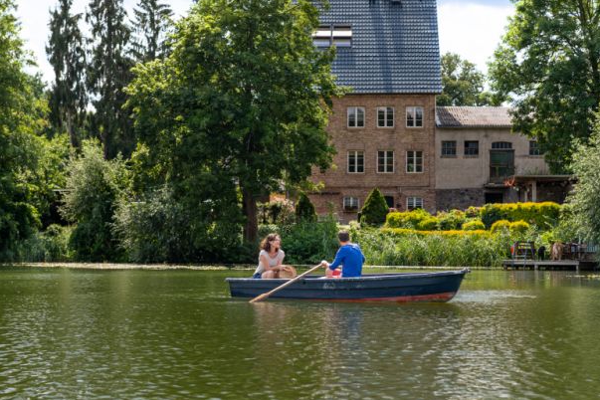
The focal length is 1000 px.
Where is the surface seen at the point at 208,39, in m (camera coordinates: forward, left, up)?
(42.97, 3.95, 6.93)

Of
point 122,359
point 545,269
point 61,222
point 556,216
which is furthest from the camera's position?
point 61,222

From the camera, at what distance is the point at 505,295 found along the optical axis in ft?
83.1

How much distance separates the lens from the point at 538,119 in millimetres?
49723

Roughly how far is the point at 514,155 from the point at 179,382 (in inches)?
2242

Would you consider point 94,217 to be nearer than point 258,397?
No

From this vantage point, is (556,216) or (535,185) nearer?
(556,216)

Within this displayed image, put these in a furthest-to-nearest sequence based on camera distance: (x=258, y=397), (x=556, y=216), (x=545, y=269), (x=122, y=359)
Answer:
(x=556, y=216)
(x=545, y=269)
(x=122, y=359)
(x=258, y=397)

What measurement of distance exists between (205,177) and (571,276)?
15585mm

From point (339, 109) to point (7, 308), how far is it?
44157mm

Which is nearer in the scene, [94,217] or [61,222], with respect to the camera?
[94,217]

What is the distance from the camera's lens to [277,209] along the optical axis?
2050 inches

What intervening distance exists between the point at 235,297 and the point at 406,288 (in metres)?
4.24

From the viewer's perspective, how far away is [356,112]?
64.0 metres

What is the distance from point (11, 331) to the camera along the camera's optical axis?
1697 cm

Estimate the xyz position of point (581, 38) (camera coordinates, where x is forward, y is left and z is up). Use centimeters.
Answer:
(4767, -1348, 774)

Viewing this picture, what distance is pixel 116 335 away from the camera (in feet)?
54.0

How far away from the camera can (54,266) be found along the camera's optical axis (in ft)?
141

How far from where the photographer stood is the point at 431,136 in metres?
63.7

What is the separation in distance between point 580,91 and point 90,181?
23.6 m

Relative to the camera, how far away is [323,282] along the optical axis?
74.8ft

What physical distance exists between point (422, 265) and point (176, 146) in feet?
39.3

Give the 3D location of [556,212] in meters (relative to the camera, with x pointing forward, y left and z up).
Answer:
(47.10, -12.11, -0.59)
